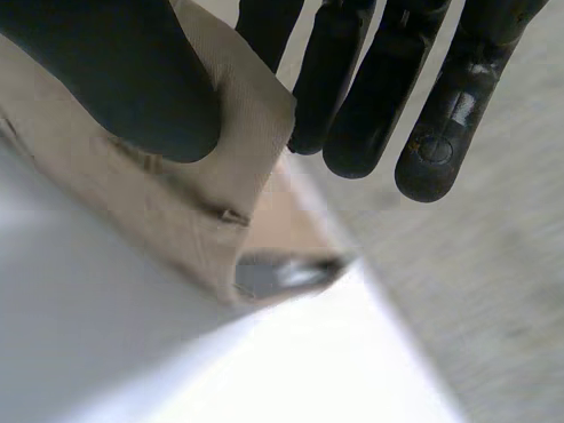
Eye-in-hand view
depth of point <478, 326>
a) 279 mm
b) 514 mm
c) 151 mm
b) 514 mm
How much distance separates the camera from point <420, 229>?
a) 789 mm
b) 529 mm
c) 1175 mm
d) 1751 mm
b) 529 mm
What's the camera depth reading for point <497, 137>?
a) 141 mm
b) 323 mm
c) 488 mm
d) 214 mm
c) 488 mm
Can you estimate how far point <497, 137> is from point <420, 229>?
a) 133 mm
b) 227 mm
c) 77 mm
a) 133 mm
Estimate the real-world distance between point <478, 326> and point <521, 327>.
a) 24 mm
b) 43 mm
b) 43 mm
